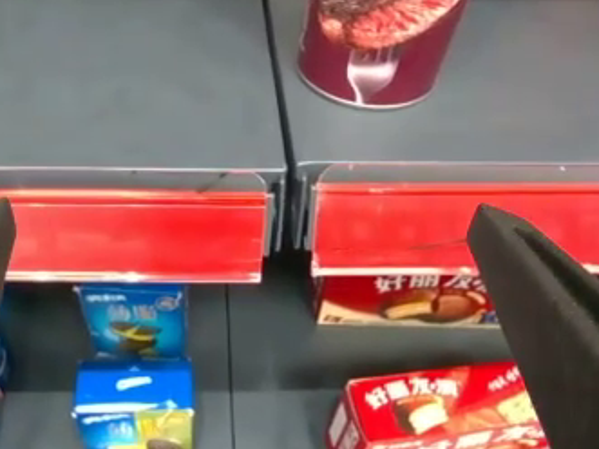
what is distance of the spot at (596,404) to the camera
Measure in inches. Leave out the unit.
3.6

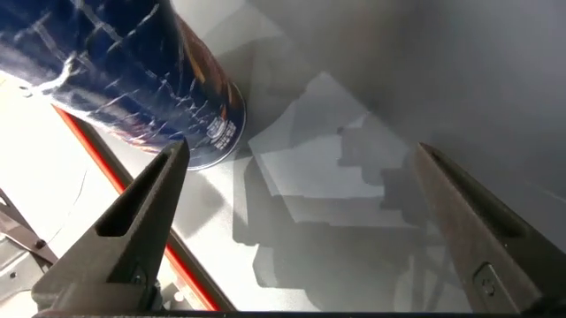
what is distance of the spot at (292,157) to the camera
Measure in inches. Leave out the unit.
7.6

